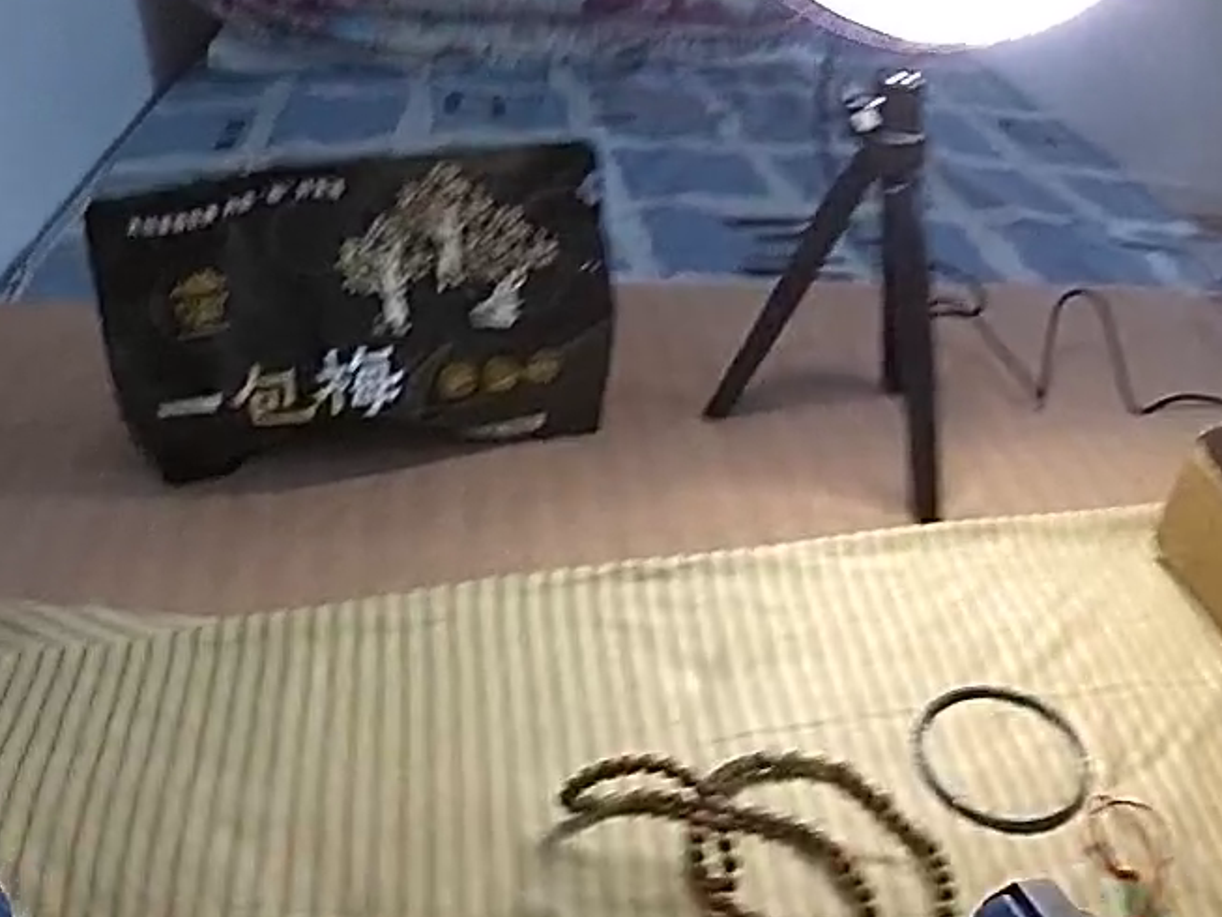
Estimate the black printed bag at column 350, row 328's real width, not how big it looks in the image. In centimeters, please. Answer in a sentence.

The black printed bag at column 350, row 328 measures 12.2 cm across.

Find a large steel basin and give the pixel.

I can't see the large steel basin here.

